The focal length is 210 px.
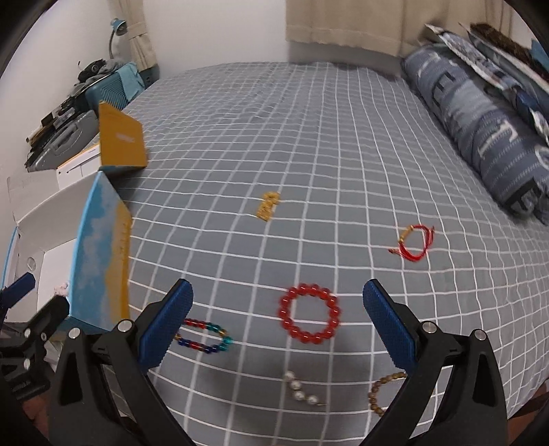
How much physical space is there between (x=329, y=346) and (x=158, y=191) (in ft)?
1.30

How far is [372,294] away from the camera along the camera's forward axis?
0.10 m

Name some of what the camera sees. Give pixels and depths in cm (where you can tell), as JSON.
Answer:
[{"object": "blue patterned bolster", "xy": [480, 130]}, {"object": "brown bead bracelet", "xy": [381, 391]}, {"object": "multicolour bead bracelet", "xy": [206, 338]}, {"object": "red bead bracelet", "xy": [311, 317]}, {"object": "red cord bracelet", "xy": [415, 242]}, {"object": "grey checked bedspread", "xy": [309, 137], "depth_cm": 48.2}]

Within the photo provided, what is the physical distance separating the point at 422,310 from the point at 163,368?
0.34 m

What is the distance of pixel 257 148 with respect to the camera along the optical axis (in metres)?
0.45

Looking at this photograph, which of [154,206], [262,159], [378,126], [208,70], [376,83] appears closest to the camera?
[154,206]

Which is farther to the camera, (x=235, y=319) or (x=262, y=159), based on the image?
(x=262, y=159)

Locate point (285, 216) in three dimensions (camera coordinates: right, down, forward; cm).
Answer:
(0.8, -1.0, 32.0)

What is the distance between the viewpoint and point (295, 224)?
1.017ft

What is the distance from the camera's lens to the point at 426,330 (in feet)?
0.20

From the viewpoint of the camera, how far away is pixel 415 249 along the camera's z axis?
0.27m

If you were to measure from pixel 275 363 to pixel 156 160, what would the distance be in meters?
0.51

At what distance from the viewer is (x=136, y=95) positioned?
0.85 metres

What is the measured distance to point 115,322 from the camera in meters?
0.19

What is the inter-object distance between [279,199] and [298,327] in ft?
0.66

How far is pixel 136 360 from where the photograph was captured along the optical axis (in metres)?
0.05

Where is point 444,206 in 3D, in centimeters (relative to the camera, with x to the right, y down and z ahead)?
(32.0, -3.2, 31.8)

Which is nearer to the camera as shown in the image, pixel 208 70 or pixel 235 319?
pixel 235 319
